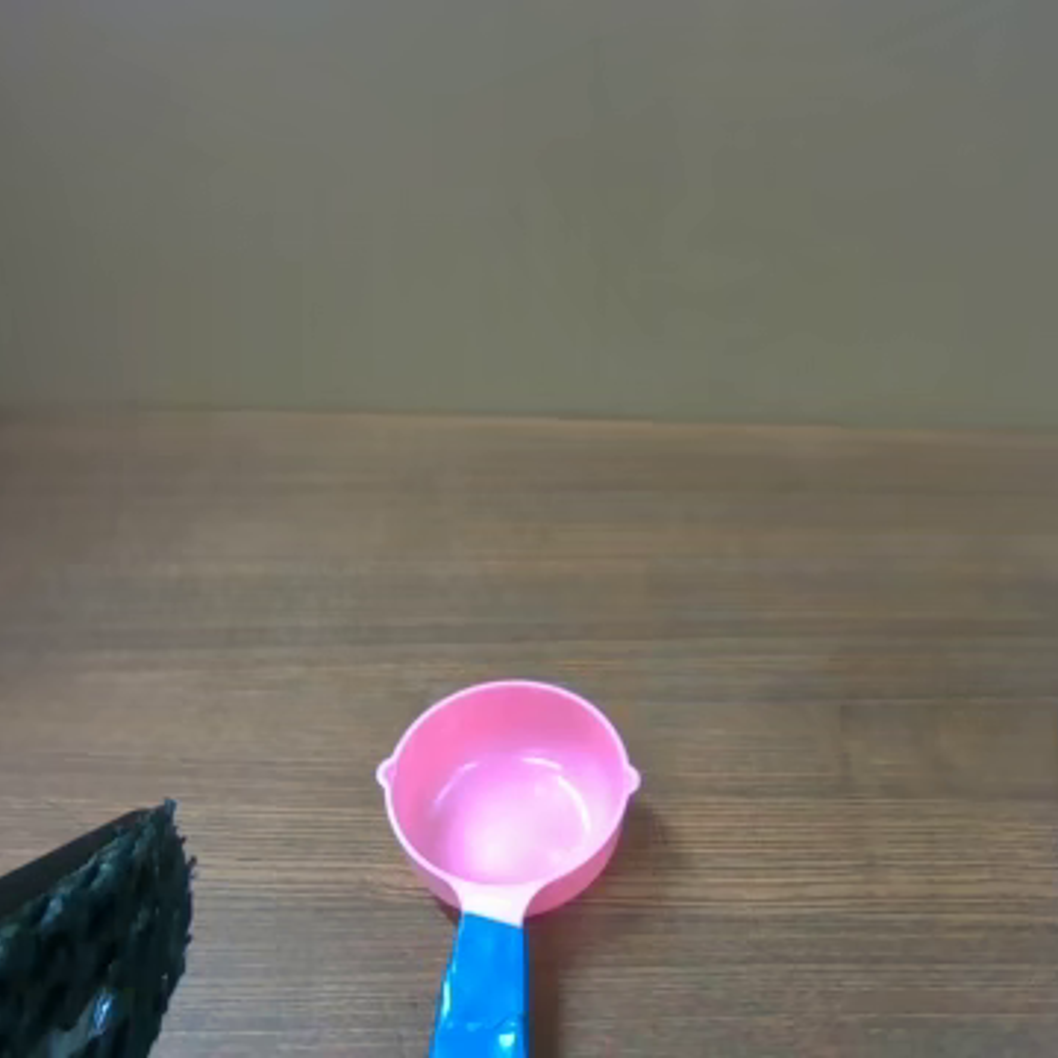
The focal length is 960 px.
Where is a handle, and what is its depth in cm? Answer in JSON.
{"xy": [486, 980], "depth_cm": 24.3}
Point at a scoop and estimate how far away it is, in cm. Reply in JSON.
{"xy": [506, 777], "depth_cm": 32.3}
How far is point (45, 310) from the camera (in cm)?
58.3
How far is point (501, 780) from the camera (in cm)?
32.2
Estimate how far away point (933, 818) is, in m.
0.328
